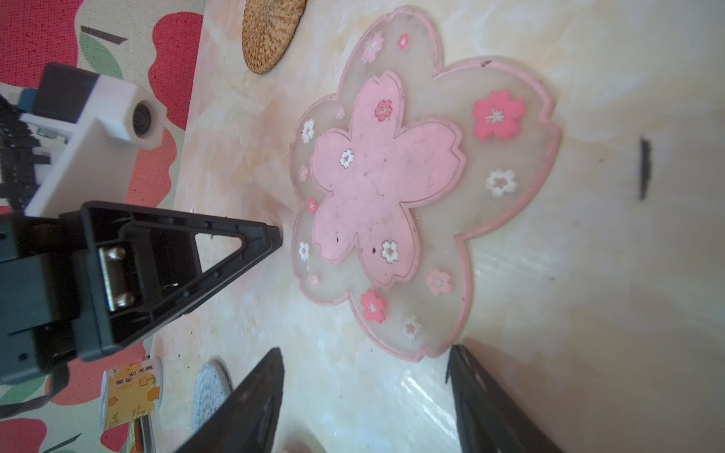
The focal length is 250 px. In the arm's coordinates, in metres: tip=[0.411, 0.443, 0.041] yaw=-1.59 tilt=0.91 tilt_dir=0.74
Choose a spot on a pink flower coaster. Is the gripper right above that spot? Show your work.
Pink flower coaster: pixel (434, 161)
Where the gripper would land: (399, 349)
Offset right in the picture ~ 0.021 m
Offset up in the picture ~ 0.075 m
Picture right, in the arm's axes = (cos(yaw), sin(yaw)) = (cos(-1.59), sin(-1.59)) = (-0.019, -1.000)
Picture up, in the arm's axes = (-sin(yaw), cos(yaw)) = (1.000, -0.019)
Move = offset right * picture right + offset up * picture up = 0.021 * (-0.019, -1.000) + 0.075 * (1.000, -0.019) = (0.075, -0.022) m
New position = tip + move = (0.411, 0.443) + (0.075, -0.022) = (0.486, 0.421) m
Distance to move = sqrt(0.075**2 + (-0.022)**2) = 0.078 m
Lined up (within 0.02 m)? 0.078 >= 0.02, so no
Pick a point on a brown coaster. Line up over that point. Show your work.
Brown coaster: pixel (270, 21)
Where the gripper would land: (399, 349)
Offset right in the picture ~ -0.120 m
Offset up in the picture ~ 0.224 m
Picture right, in the arm's axes = (cos(yaw), sin(yaw)) = (cos(-1.59), sin(-1.59)) = (-0.019, -1.000)
Picture up, in the arm's axes = (-sin(yaw), cos(yaw)) = (1.000, -0.019)
Move = offset right * picture right + offset up * picture up = -0.120 * (-0.019, -1.000) + 0.224 * (1.000, -0.019) = (0.226, 0.116) m
New position = tip + move = (0.411, 0.443) + (0.226, 0.116) = (0.637, 0.559) m
Distance to move = sqrt(0.226**2 + 0.116**2) = 0.254 m
Lined up to begin with (within 0.02 m)? 0.254 >= 0.02, so no
